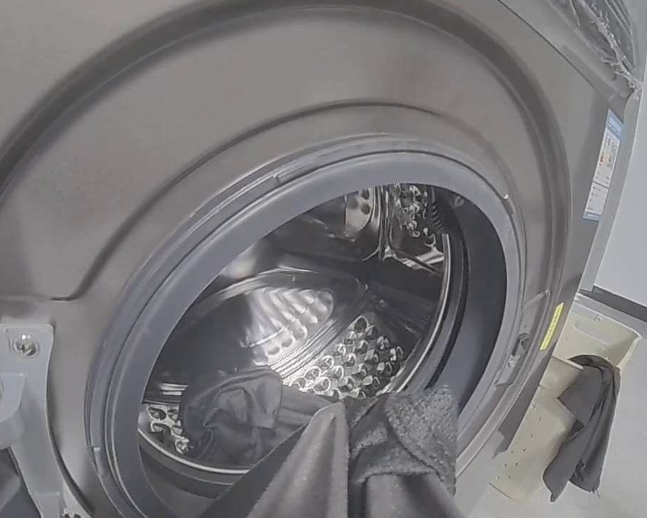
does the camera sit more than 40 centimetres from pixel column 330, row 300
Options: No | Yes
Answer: Yes
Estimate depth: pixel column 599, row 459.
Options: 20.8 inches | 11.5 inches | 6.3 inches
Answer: 20.8 inches
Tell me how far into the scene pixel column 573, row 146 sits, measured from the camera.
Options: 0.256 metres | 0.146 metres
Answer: 0.256 metres
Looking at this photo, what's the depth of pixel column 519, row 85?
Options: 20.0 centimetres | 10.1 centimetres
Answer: 20.0 centimetres
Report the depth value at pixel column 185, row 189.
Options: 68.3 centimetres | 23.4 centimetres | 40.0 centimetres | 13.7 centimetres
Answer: 13.7 centimetres
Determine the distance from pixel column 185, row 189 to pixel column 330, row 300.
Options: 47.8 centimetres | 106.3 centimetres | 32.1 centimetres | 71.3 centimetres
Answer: 47.8 centimetres
